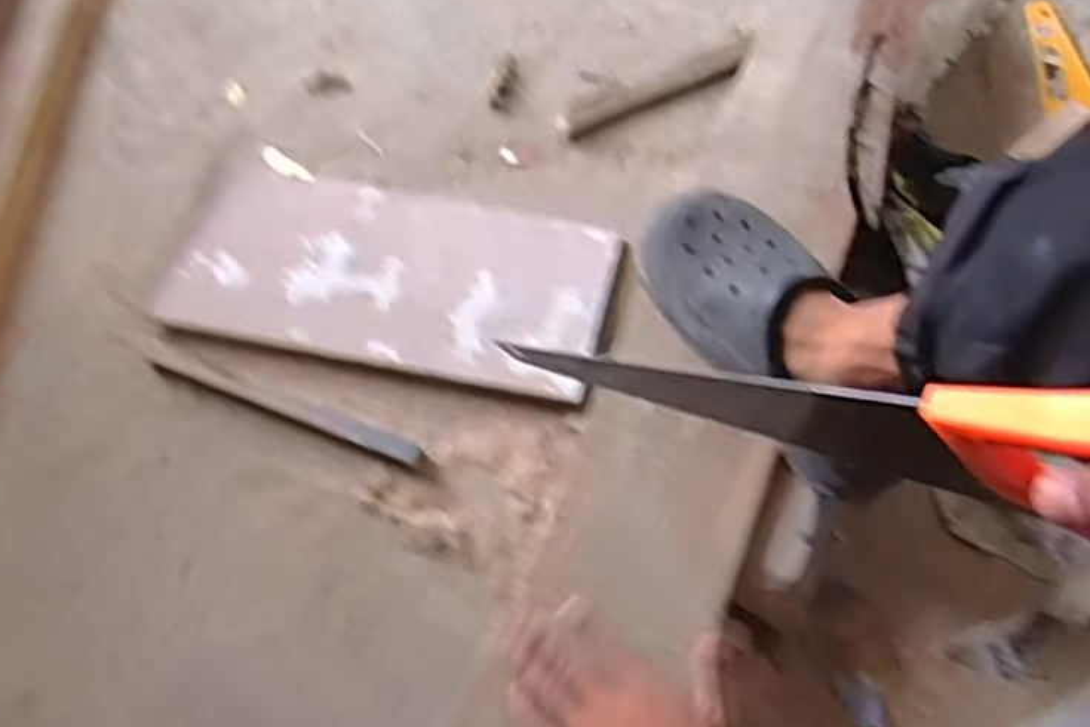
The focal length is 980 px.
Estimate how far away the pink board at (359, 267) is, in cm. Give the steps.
Endpoints: (184, 243), (604, 325)
Actual span ≈ 39.4 cm
Apparent span = √((604 - 184)² + (325 - 243)²) = 428 px
Distance = focal length × actual span / apparent span = 980 × 39.4 / 428 = 90.2 cm
